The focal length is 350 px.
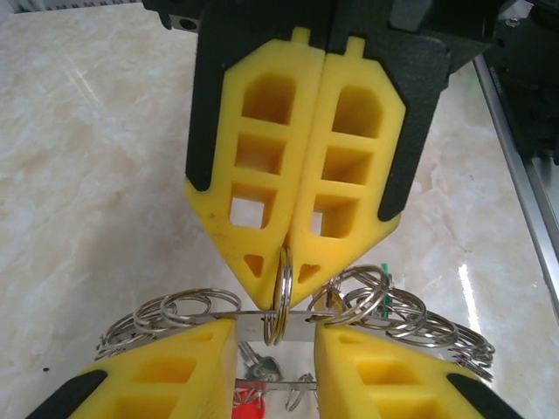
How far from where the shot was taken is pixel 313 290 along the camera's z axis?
0.279ft

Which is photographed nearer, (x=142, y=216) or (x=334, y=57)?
(x=334, y=57)

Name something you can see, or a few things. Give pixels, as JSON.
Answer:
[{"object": "keyring", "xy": [367, 301]}]

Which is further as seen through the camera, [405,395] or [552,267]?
[552,267]

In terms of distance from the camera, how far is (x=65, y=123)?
41.0 cm

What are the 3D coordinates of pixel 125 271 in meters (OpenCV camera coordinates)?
(-0.126, 0.051, 0.290)

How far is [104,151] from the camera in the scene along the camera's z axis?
1.228ft

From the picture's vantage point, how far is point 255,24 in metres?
0.068

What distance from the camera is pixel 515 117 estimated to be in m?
0.315

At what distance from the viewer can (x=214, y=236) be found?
0.080 metres

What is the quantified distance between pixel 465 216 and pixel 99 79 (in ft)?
1.511

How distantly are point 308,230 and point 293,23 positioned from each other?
0.044m

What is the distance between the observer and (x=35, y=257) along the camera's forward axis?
12.24 inches

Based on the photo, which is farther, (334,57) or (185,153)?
(185,153)

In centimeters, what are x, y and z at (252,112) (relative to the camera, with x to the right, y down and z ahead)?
(-0.5, -2.4, 8.1)

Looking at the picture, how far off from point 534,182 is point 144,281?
0.335m

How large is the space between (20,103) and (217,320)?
0.508 meters

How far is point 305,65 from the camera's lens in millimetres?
70
